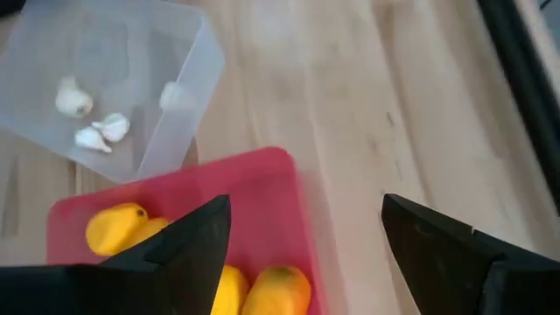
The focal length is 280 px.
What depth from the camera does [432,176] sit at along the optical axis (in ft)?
0.855

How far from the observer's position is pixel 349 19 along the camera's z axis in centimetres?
31.3

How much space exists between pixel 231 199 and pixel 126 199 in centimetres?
10.8

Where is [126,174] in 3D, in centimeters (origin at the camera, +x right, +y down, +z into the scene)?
(-19.5, 2.0, 34.5)

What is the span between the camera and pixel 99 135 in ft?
1.134

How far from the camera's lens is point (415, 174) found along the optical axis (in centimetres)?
26.5

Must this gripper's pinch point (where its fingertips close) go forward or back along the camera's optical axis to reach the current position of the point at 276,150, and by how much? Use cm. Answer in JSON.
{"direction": "forward", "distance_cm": 12.0}

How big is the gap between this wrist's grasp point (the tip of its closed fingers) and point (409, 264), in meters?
0.038

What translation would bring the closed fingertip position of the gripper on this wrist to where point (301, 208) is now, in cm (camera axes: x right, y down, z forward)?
(0.5, 3.1, 17.4)

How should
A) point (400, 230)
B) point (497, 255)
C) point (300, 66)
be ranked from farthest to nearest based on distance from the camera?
point (300, 66), point (400, 230), point (497, 255)

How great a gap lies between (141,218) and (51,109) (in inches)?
9.75

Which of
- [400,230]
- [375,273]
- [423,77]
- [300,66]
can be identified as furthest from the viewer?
[300,66]

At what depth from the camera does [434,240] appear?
0.076 m

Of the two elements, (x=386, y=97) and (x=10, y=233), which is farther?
(x=10, y=233)

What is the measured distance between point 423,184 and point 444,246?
20.8 centimetres

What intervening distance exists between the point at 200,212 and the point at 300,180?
8.16 inches

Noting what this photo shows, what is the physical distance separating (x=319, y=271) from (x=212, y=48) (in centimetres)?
25.4

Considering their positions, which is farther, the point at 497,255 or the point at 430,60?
the point at 430,60

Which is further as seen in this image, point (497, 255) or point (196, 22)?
point (196, 22)

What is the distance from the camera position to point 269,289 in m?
0.229

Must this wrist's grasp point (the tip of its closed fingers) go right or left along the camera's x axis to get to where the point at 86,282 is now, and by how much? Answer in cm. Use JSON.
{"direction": "left", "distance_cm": 3.8}

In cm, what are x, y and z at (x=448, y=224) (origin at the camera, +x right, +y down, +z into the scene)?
(4.5, 1.8, 7.9)

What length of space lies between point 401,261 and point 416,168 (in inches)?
7.59

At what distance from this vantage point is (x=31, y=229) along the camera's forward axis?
0.367m

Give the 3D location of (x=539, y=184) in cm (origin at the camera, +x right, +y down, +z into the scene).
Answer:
(21.5, 2.2, 23.8)

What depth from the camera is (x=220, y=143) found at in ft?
1.056

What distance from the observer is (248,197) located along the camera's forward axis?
301 mm
